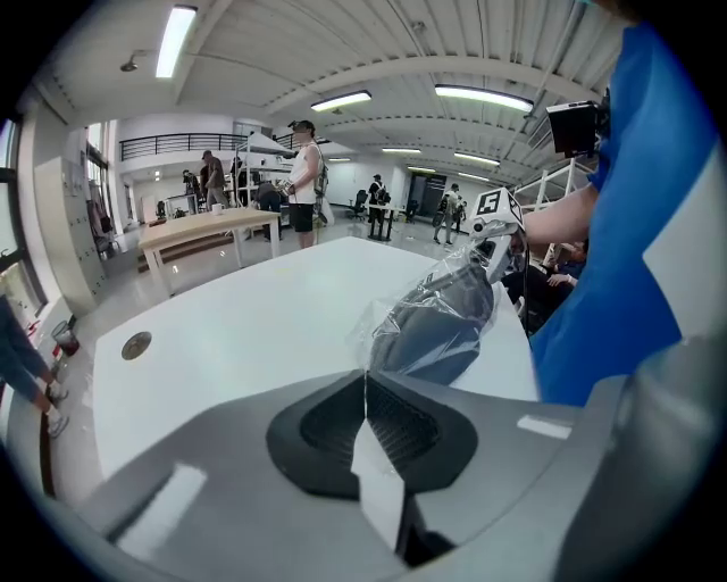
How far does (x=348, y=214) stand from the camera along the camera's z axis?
242.48 inches

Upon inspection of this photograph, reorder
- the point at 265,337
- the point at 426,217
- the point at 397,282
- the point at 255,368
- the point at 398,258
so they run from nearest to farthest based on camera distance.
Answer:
the point at 255,368
the point at 265,337
the point at 397,282
the point at 398,258
the point at 426,217

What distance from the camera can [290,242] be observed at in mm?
3128

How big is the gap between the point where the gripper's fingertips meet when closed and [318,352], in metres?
0.115

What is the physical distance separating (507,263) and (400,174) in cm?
714.9

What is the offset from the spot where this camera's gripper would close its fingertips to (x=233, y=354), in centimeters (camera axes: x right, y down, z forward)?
(-16.7, 2.7, 6.5)

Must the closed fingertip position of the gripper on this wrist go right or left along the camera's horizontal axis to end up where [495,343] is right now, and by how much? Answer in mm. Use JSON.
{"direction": "right", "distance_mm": 223}

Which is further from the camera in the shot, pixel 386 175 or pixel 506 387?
pixel 386 175

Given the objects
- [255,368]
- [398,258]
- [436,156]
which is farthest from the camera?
[436,156]

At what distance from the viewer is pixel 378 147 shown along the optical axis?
4892 mm

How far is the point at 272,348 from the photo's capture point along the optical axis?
196 millimetres

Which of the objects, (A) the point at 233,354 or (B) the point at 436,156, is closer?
(A) the point at 233,354

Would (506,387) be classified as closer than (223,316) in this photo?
Yes

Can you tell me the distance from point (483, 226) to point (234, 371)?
451 millimetres

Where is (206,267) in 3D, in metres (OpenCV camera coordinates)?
(-2.259, -0.315, 1.957)

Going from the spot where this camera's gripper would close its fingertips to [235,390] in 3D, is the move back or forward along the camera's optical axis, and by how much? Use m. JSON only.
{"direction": "forward", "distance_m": 0.029}

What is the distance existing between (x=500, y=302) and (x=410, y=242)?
408.8cm

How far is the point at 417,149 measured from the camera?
411.4 centimetres

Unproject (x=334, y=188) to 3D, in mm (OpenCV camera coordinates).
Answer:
(-1112, -4026, 6172)

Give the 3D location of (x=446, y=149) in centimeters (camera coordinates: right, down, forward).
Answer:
(268.5, -446.3, 422.1)

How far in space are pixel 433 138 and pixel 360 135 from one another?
83.07 inches

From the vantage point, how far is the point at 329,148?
18.054ft

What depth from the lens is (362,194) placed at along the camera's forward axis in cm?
566.5

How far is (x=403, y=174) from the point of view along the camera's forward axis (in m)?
5.834

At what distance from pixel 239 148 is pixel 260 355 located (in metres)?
4.505

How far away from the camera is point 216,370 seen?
15.1 centimetres

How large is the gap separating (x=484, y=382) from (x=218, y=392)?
31.4 cm
